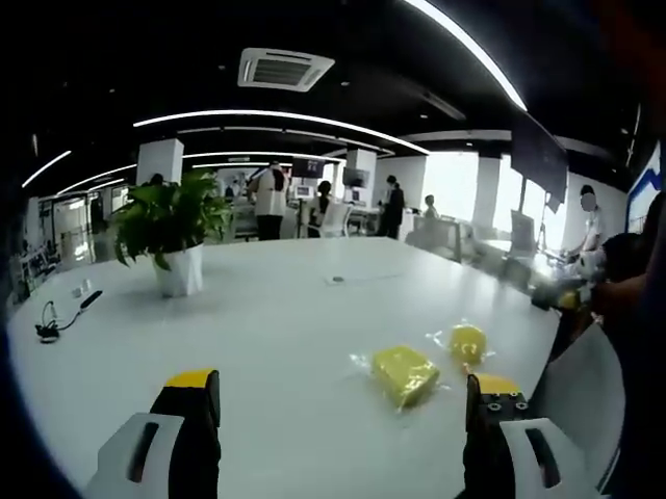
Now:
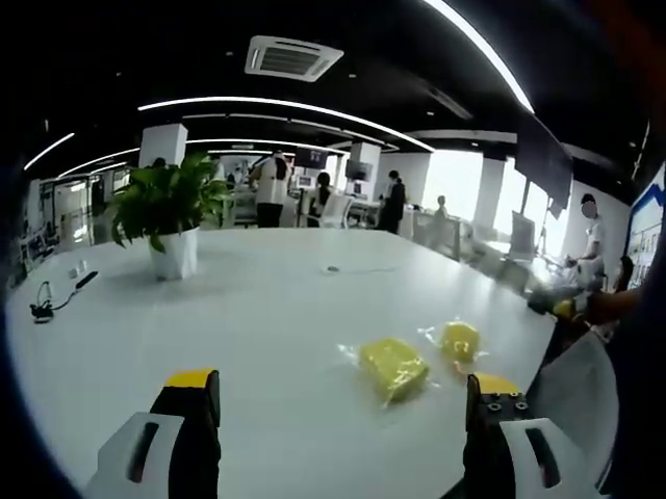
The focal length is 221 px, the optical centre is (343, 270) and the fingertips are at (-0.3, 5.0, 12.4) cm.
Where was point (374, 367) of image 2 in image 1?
[385, 375]
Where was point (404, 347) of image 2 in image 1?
[413, 353]
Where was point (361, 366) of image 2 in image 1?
[374, 374]
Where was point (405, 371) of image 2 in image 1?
[416, 376]
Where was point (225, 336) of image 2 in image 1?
[234, 350]
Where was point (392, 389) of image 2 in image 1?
[405, 394]
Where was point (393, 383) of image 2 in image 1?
[405, 388]
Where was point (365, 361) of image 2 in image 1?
[377, 369]
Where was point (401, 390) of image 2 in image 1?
[413, 395]
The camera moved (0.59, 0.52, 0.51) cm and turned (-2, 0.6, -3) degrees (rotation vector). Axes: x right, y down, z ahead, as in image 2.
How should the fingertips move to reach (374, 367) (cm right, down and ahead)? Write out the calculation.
In image 1: (385, 375)
Lens distortion: small
Without the rotation = (385, 375) rotated by (2, -0.6, 3) degrees = (377, 367)
Shift in x = 377 - 374 = 3 px, too small to triangulate
Depth by eye ~ 27.6 cm
Right of the camera ~ 4.1 cm
Down from the camera ~ 13.1 cm
Offset = (right, down, depth) - fingertips = (4.1, 13.1, 27.6) - (-0.3, 5.0, 12.4) = (4.4, 8.1, 15.2) cm
Is that point where the fingertips would close? no
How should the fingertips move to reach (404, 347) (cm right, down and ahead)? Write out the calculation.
In image 1: (413, 353)
Lens distortion: small
Without the rotation = (413, 353) rotated by (2, -0.6, 3) degrees = (405, 347)
Shift in x = 405 - 404 = 1 px, too small to triangulate
Depth by eye ~ 30.8 cm
Right of the camera ~ 9.0 cm
Down from the camera ~ 11.6 cm
Offset = (right, down, depth) - fingertips = (9.0, 11.6, 30.8) - (-0.3, 5.0, 12.4) = (9.3, 6.6, 18.4) cm
Is that point where the fingertips would close? no
